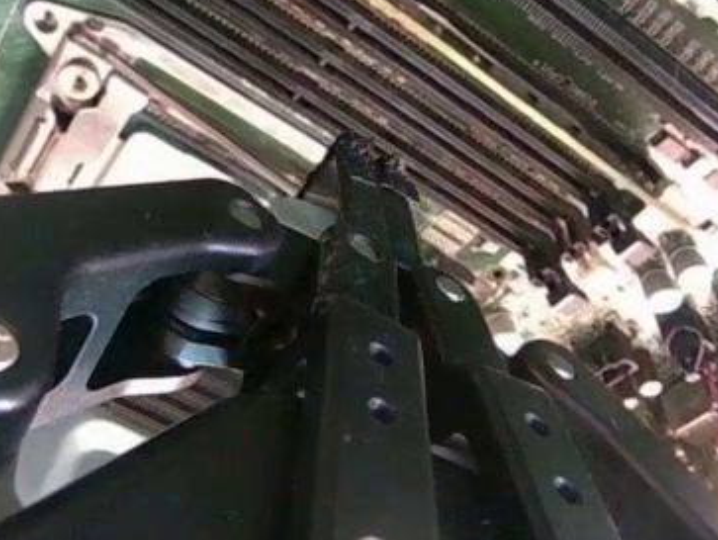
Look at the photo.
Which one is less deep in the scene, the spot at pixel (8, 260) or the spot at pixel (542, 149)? The spot at pixel (8, 260) is nearer.
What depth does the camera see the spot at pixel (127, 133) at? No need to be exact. The camera is 0.18 m from the spot at pixel (127, 133).
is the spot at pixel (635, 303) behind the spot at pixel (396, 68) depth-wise Yes.
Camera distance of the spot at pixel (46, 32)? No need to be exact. Looks like 0.16 m.
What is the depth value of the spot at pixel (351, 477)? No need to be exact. 0.07 m from the camera.
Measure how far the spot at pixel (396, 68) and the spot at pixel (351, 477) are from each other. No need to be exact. The distance is about 0.11 m.
